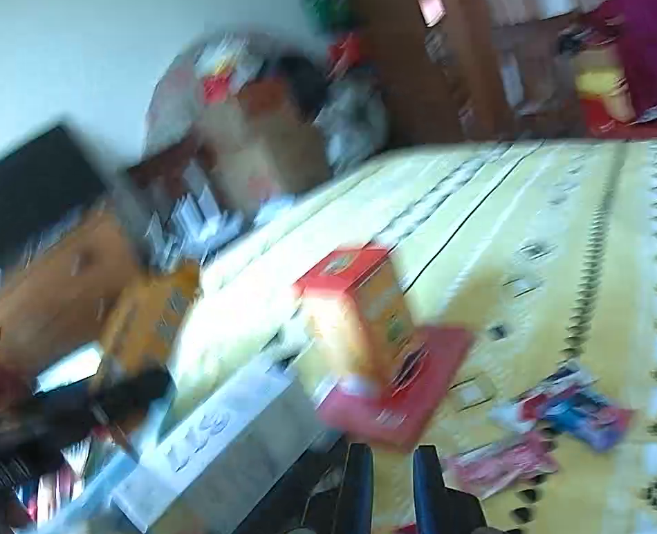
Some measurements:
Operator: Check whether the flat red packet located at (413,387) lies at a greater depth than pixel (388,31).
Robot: Nope
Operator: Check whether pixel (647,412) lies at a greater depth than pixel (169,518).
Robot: Yep
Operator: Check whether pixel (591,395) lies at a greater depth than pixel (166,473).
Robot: Yep
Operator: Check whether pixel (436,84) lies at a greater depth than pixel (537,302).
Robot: Yep
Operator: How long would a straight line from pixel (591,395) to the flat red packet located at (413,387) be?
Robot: 0.176 meters
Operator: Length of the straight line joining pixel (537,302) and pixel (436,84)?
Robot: 2.142 meters
